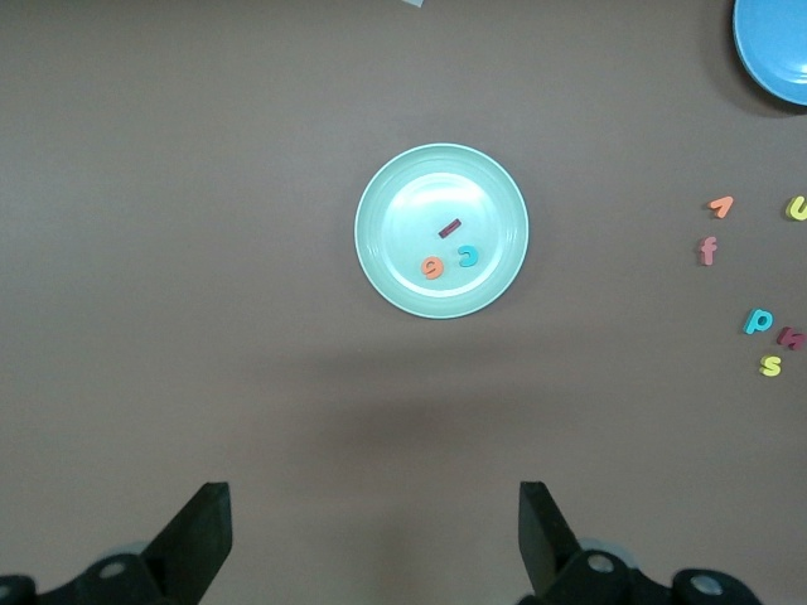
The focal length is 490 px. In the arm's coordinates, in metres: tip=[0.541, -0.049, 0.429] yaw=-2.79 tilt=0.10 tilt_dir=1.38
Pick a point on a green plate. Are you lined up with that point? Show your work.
Green plate: pixel (441, 214)
Where the gripper would land: (416, 299)
Gap right in the picture: about 0.032 m
Gap up in the picture: about 0.098 m
Picture right, in the arm's axes = (cos(yaw), sin(yaw)) = (cos(-2.79), sin(-2.79)) = (-0.939, -0.344)
Picture up, in the arm's axes = (-sin(yaw), cos(yaw)) = (0.344, -0.939)
Move = gap right * picture right + gap up * picture up = 0.032 * (-0.939, -0.344) + 0.098 * (0.344, -0.939) = (0.004, -0.103) m
New position = tip + move = (0.541, -0.049) + (0.004, -0.103) = (0.545, -0.152) m
Distance to move = sqrt(0.004^2 + (-0.103)^2) = 0.103 m
Lined up (within 0.02 m)? 0.103 >= 0.02, so no
